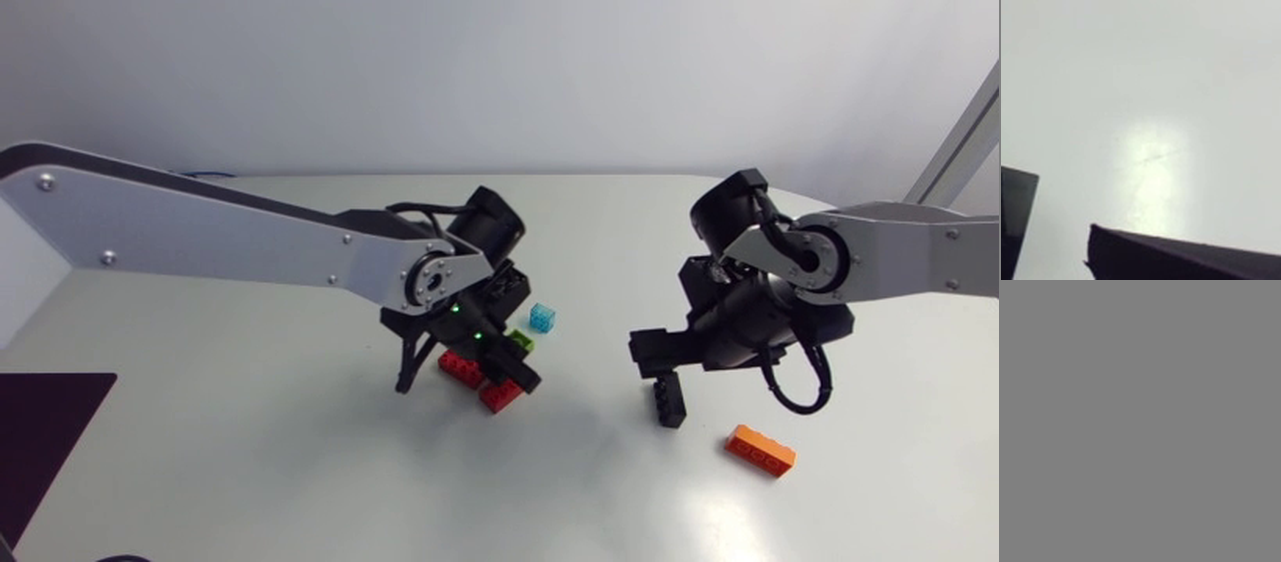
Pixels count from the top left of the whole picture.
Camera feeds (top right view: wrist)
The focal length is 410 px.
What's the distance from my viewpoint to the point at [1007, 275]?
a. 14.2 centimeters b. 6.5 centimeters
a
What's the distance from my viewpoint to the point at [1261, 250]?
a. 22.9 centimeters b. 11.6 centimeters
a
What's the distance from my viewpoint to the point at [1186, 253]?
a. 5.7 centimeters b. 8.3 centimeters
b
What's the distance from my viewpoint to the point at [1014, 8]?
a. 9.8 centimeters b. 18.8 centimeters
b
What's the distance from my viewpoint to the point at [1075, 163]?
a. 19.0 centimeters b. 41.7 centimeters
a
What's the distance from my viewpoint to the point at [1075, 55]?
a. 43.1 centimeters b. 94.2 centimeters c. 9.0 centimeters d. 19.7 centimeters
d
